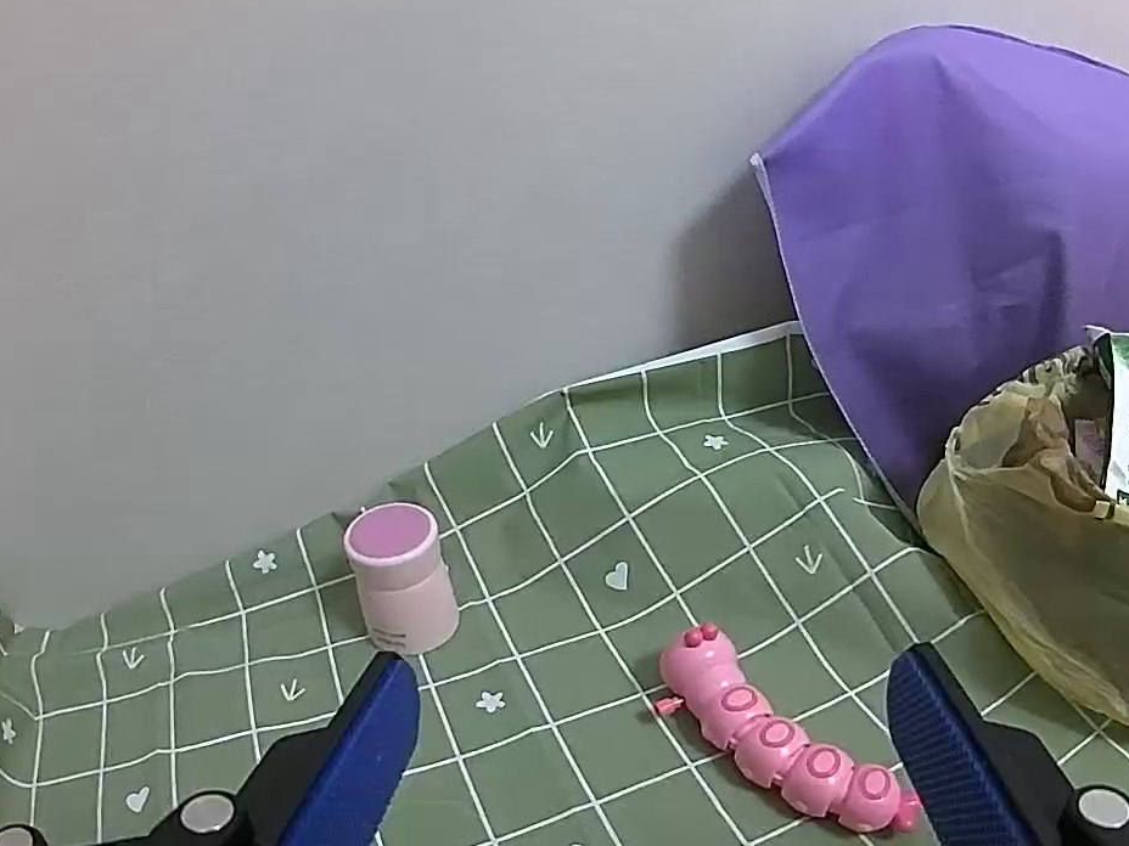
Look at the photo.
Input: Would pushing the pink jar away from the pink caterpillar toy send it rightward in this image?
Output: no
Input: Say the pink caterpillar toy is blown rightward. Does it drift toward the edge or the middle of the image?
Output: the edge
